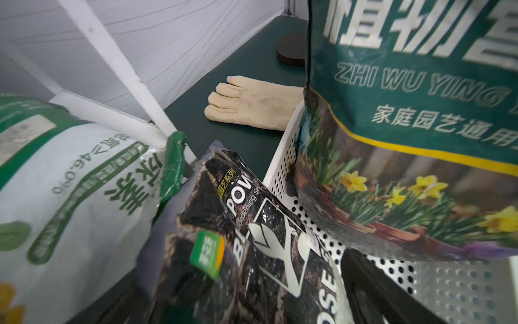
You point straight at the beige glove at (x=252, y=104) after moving 0.3 in to the left and 0.3 in up.
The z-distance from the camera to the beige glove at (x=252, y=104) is 15.4 in.
